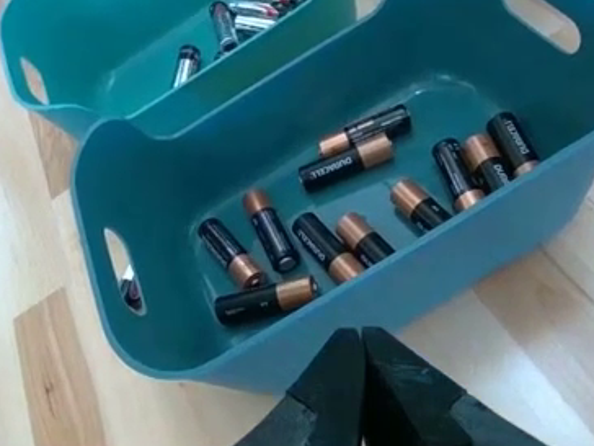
What sign is the teal plastic bin at (441,54)'s horizontal offset from centre if rightward counts as positive, negative or positive?
1: positive 2: negative
Answer:
1
Relative to the teal plastic bin at (441,54), is steering to the right a move toward or away from it?
1: away from 2: toward
Answer:
2
